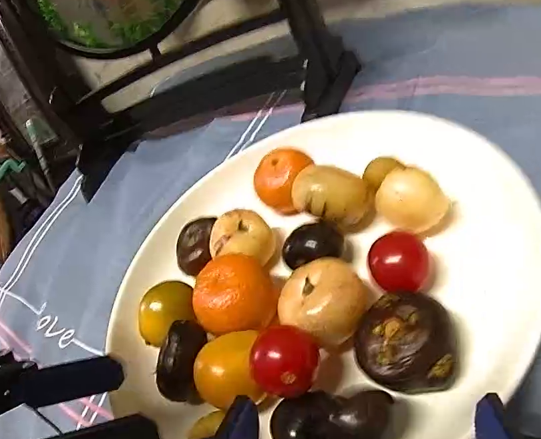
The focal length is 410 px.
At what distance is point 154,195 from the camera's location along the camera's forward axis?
1.324ft

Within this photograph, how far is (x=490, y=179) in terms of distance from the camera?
0.633 ft

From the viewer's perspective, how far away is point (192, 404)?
0.683ft

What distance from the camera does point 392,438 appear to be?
14.3 centimetres

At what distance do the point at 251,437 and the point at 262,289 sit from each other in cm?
10.2

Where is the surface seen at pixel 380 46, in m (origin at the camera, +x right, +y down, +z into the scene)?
(0.108, -0.194, 0.412)

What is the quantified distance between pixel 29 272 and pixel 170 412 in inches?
14.32

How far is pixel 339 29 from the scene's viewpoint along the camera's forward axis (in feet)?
1.67

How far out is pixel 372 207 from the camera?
9.62 inches

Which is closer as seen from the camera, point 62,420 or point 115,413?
point 115,413

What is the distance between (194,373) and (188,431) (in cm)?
3.5

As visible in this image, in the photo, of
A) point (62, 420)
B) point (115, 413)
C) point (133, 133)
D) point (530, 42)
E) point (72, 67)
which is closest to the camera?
point (115, 413)

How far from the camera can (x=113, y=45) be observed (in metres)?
0.42

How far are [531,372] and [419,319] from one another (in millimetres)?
55

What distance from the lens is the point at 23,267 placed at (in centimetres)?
48.0

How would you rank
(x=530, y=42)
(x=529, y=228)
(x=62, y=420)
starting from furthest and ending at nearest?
1. (x=530, y=42)
2. (x=62, y=420)
3. (x=529, y=228)

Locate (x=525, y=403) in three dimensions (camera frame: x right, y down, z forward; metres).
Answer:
(0.100, 0.072, 0.128)

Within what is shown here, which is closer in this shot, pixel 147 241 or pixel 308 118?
pixel 147 241

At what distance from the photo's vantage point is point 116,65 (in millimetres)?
1430

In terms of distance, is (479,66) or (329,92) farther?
(329,92)

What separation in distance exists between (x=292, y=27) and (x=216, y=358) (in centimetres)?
27.5

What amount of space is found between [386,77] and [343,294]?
0.832 ft

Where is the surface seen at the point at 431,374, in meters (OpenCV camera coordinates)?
(0.062, 0.060, 0.143)
